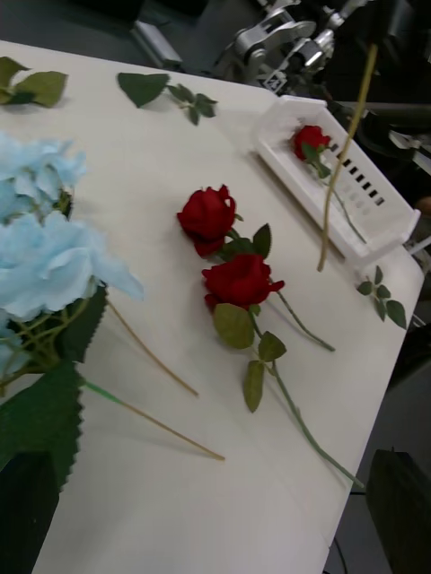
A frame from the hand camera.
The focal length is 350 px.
Give your best guess for how wide the red rose at column 206, row 220 is. Answer in centimetres. Return JSON. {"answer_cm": 7.7}
Could you estimate how far the red rose at column 206, row 220 is from the camera? Answer in centimetres. Return JSON. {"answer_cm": 44.2}
how far is it the red rose at column 206, row 220 to the large leaf at column 49, row 413
Answer in centimetres. Return JSON. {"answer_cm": 31.8}
